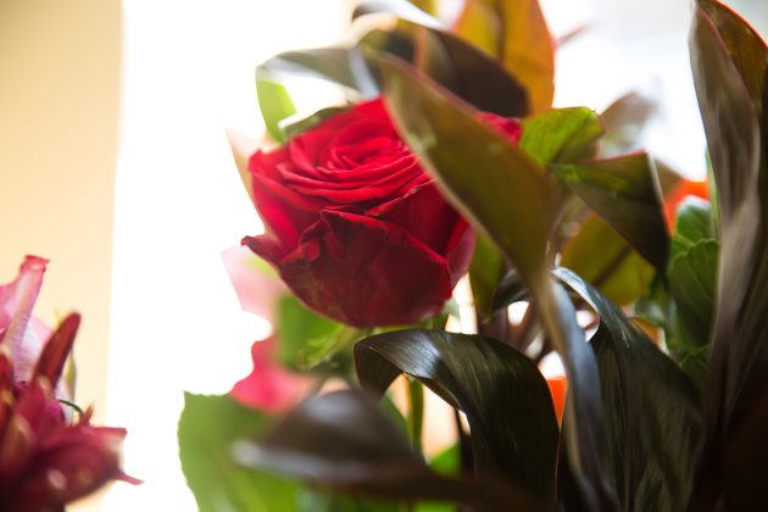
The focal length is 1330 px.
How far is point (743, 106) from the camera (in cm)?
30.0
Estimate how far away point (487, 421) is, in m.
0.319
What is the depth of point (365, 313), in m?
0.366
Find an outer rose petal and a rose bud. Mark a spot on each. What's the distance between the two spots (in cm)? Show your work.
Outer rose petal: at (367, 272), depth ≈ 35.2 cm
Rose bud: at (360, 221), depth ≈ 34.0 cm
Difference across the image ≈ 1.3 cm
Depth difference = 35.2 − 34.0 = 1.2 cm
Straight-line distance = √(difference across the image² + depth difference²) = √(1.3² + 1.2²) = 1.8 cm
